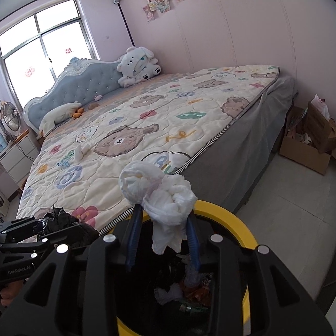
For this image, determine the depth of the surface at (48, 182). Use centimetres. 43.4
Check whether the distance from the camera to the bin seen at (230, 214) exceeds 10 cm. yes
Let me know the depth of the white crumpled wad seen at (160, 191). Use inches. 4.5
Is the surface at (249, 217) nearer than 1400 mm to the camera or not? yes
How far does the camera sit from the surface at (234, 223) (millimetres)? 228
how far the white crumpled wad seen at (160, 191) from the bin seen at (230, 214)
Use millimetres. 177
